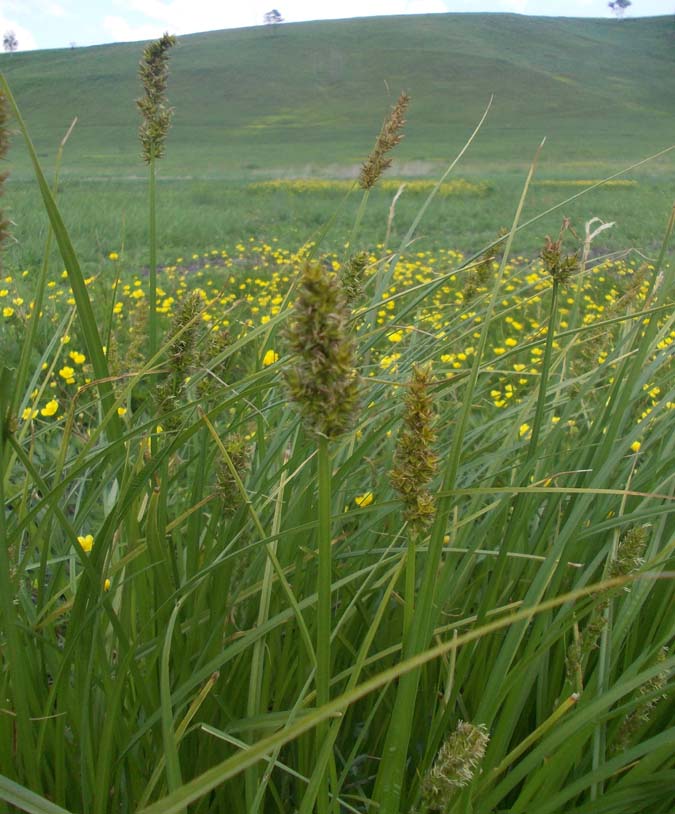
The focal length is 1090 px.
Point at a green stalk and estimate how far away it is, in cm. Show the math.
Position in the image: (152, 257)
Endpoints: (152, 159), (152, 355)
Size in pixels = 355 − 159 = 196 px
True size ≈ 8.8 cm
Depth = focal length × true size / size in pixels = 1090 × 8.8 / 196 = 48.9 cm
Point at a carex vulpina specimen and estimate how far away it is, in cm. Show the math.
Position in the image: (322, 354)
Endpoints: (316, 262), (328, 438)
Size in pixels = √((328 − 316)² + (438 − 262)²) = 176 px
True size ≈ 5.3 cm
Depth = focal length × true size / size in pixels = 1090 × 5.3 / 176 = 32.8 cm
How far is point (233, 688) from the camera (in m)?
0.485
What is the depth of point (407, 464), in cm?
35.5
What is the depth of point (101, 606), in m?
0.416
